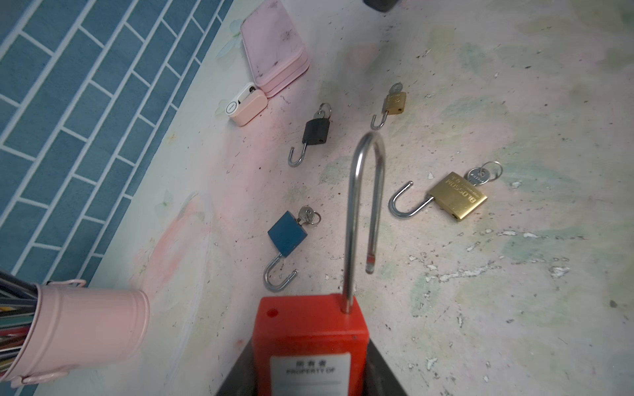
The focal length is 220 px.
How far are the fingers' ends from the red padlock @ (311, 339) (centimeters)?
Approx. 2.6 cm
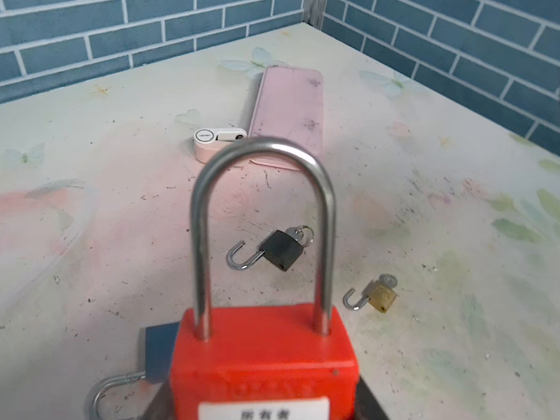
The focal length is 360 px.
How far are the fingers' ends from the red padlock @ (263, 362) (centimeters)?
Approx. 2.6 cm
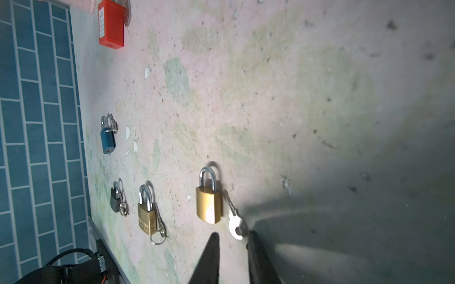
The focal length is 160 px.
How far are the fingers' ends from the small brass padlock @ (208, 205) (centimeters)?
Approx. 2.4 cm
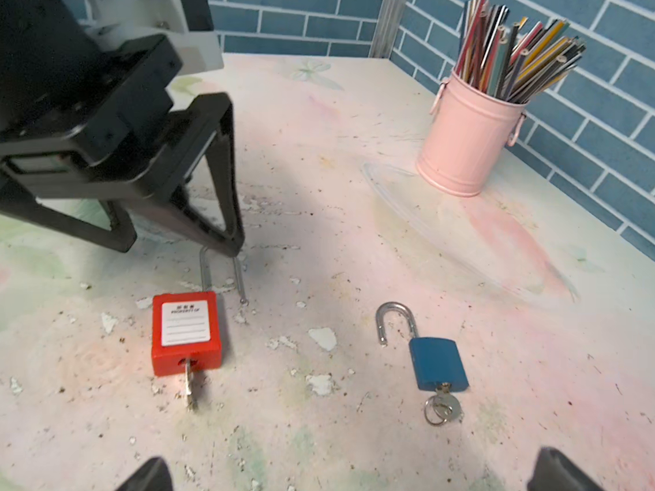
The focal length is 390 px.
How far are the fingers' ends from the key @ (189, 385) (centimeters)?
Approx. 16.1 cm
